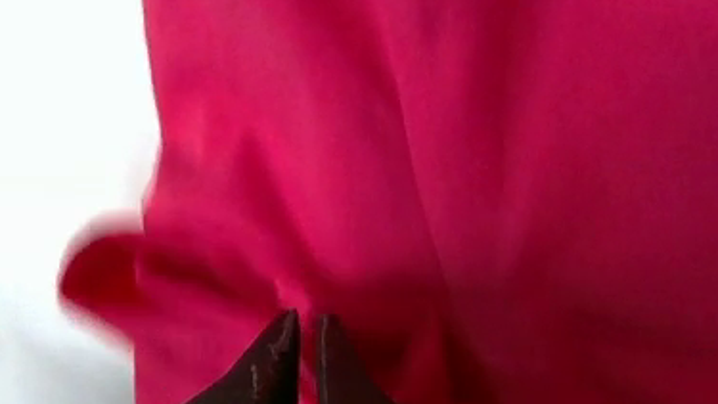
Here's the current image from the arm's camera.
Horizontally, the magenta cloth at (x=571, y=64) is offset from the gripper to the right.
Along the gripper's pointing direction, the magenta cloth at (x=571, y=64) lies ahead of the fingertips by 2 cm.
